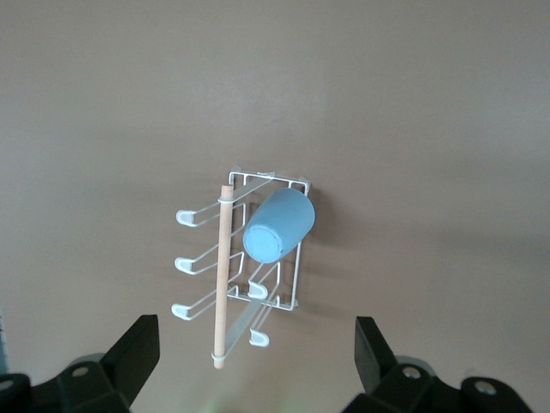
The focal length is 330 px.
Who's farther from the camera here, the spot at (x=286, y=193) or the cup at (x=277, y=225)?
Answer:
The spot at (x=286, y=193).
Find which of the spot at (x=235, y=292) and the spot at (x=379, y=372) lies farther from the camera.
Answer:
The spot at (x=235, y=292).
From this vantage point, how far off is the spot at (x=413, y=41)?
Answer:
44.8cm.
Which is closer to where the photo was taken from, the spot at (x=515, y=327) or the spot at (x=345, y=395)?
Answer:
The spot at (x=515, y=327).
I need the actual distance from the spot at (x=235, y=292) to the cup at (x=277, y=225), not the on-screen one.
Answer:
26.4cm.
